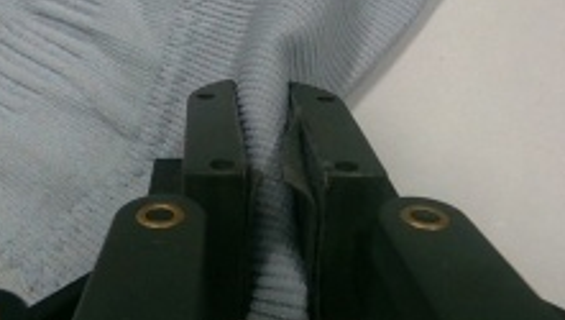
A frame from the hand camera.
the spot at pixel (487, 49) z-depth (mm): 127
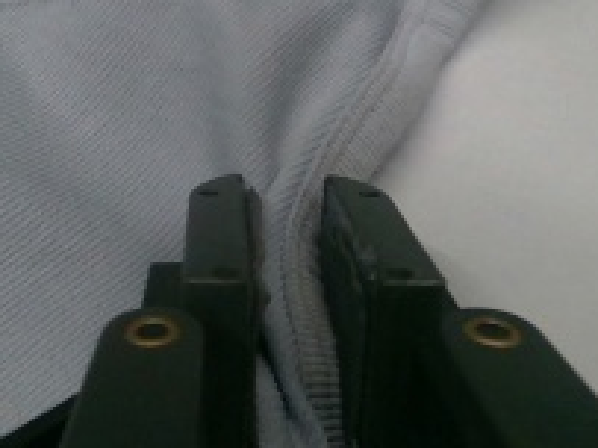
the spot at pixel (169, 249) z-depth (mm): 99
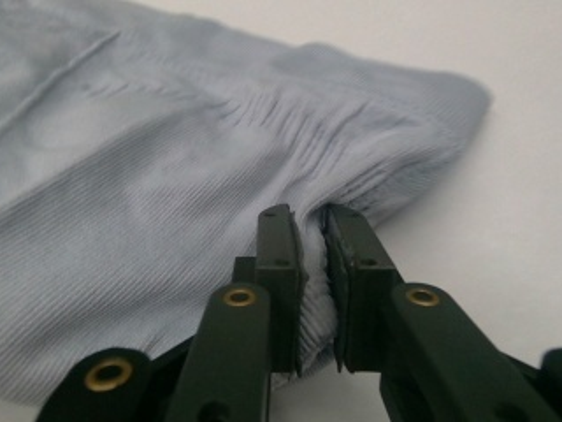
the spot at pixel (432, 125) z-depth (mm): 137
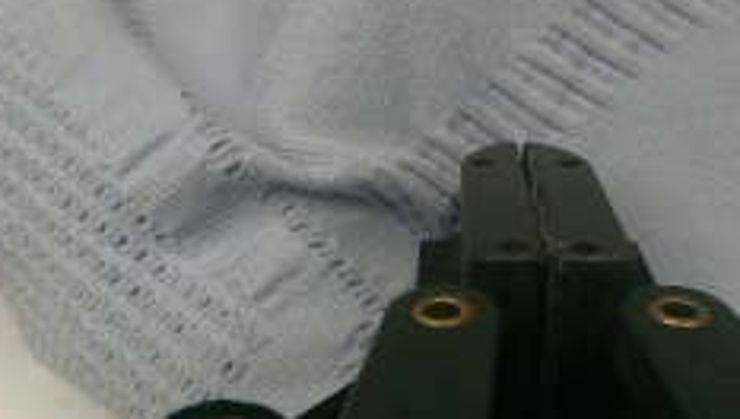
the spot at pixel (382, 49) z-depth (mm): 104
